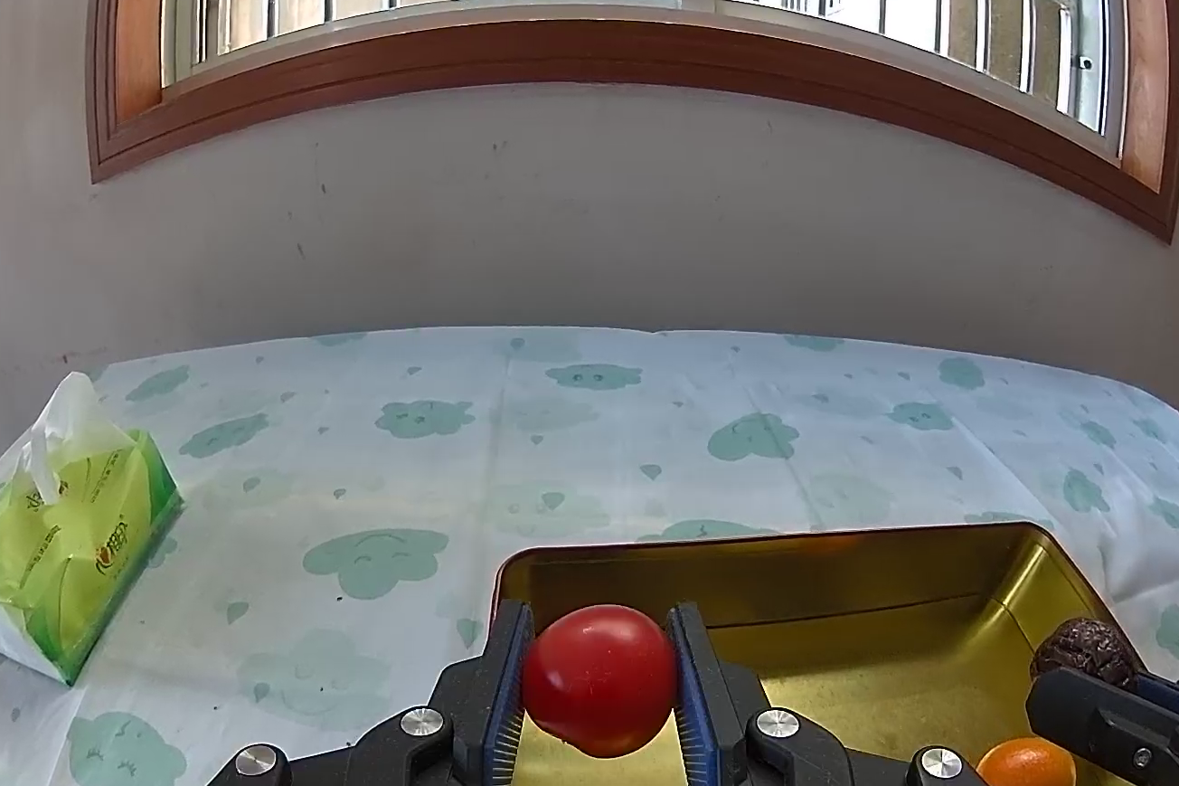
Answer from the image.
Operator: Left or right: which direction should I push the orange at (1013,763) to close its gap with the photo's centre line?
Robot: left
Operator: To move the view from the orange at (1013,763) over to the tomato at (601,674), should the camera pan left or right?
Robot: left
